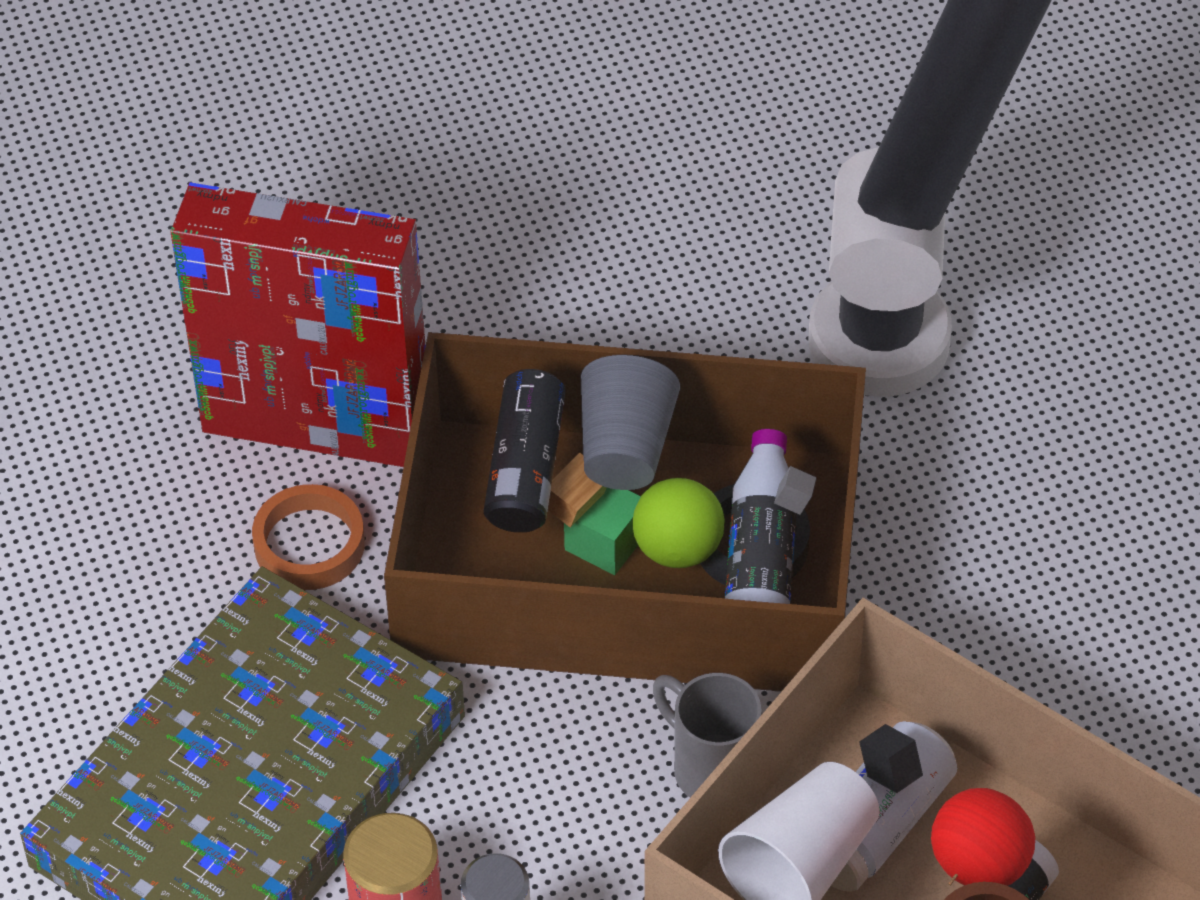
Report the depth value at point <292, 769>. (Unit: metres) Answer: 3.0
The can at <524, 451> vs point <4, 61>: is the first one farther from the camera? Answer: No
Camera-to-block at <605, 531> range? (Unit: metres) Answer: 3.1
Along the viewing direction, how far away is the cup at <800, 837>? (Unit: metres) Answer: 2.8
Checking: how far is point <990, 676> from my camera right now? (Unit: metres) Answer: 2.9
